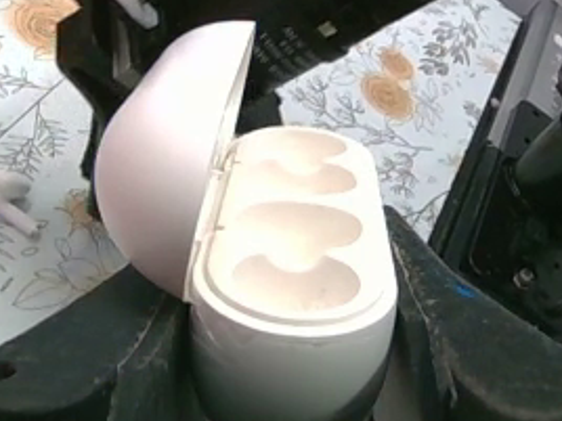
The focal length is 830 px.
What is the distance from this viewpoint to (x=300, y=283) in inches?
3.67

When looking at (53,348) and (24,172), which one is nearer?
(53,348)

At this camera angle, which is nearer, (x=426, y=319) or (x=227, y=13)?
(x=426, y=319)

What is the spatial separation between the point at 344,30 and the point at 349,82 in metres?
0.263

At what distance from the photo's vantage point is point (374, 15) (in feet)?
0.872

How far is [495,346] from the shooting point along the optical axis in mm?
84

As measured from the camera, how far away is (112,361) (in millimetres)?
79

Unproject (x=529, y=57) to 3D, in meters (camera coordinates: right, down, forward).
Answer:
(0.207, -0.127, 0.669)

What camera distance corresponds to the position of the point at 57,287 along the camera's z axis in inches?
13.64

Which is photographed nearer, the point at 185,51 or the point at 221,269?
the point at 221,269

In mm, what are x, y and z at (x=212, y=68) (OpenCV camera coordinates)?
(-9, -19, 110)

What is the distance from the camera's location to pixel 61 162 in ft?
1.264

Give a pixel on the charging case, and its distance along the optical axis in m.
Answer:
(279, 271), 0.095 m

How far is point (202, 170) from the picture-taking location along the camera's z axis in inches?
3.90

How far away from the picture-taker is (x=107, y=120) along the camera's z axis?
292 mm

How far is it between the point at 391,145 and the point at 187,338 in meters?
0.434

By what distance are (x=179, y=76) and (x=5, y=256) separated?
25.8 cm

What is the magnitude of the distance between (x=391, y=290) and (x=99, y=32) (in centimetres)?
19.1
